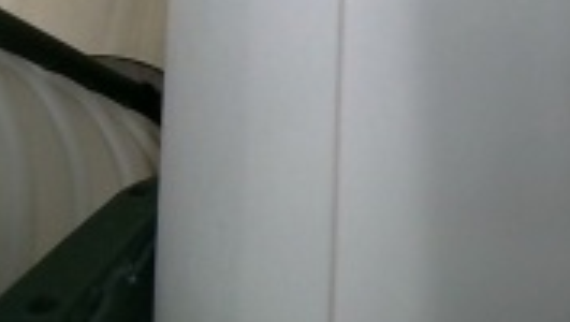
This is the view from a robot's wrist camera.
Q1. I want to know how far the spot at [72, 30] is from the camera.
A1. around 8.1 inches

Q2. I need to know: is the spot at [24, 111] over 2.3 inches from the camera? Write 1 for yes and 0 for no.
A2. 1

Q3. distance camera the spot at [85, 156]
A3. around 5.2 inches

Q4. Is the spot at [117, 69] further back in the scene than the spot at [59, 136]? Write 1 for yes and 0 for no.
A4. 1

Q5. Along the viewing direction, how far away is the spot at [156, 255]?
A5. around 2.8 inches

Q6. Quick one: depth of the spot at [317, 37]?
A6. around 2.1 inches

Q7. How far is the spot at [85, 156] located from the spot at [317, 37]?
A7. around 3.5 inches

